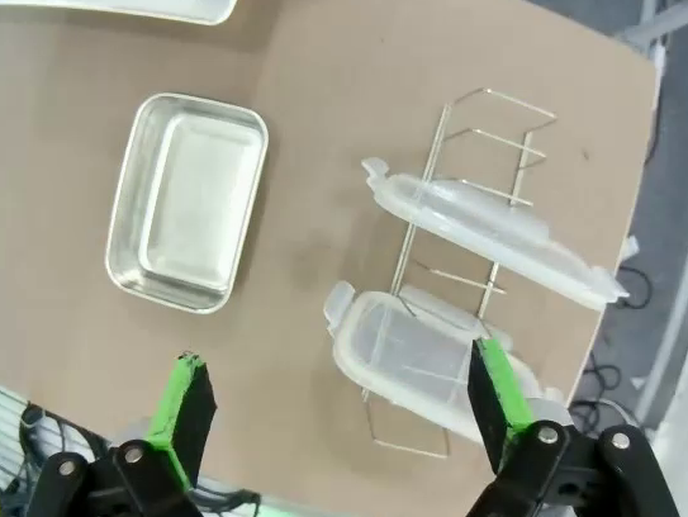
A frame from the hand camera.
> How far apart are the spot at <503, 273> and the spot at <136, 338> in real space, point to point?
A. 136.5 cm
B. 39.4 cm
C. 73.3 cm
B.
> What distance separates the spot at <136, 338> from the camera?
A. 46.5 cm
B. 86.9 cm
A.
> which one is more distant the spot at <684, 235> or the spot at <157, 129>
A. the spot at <157, 129>
B. the spot at <684, 235>
B.
> distance camera the spot at <503, 273>
A. 43.6 cm
B. 26.2 cm
A.
> Quick check: how far is the spot at <232, 202> from the spot at <157, 129>?
A. 7.0 cm
B. 11.4 cm
B.
> How far is the spot at <176, 143> to the spot at <416, 142>?
A. 24.3 cm
B. 47.4 cm
A.
> For this image, determine the depth of the spot at <416, 142>.
A. 26.0 cm
B. 43.3 cm
B.
